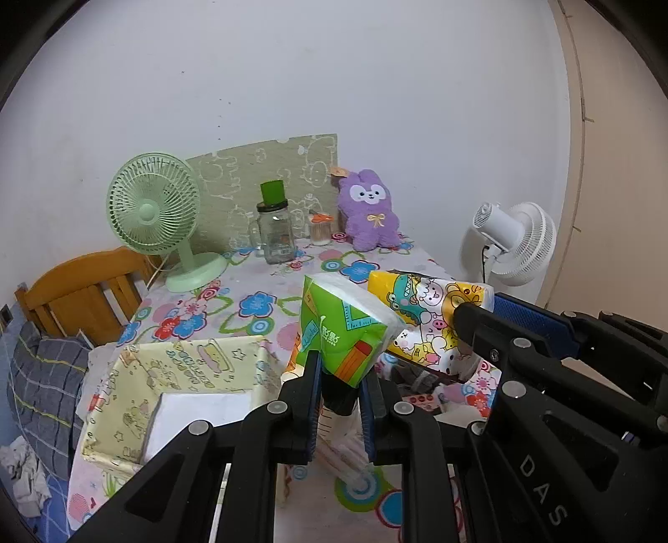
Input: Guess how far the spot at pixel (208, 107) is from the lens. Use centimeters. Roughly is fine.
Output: 46
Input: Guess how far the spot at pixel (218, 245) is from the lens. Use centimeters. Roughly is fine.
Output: 67
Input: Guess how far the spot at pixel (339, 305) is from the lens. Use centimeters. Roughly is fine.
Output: 11
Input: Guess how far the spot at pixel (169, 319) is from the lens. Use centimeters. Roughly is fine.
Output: 44
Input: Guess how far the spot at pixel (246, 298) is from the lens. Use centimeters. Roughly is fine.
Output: 48
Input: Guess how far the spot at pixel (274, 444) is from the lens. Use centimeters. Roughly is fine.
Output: 6
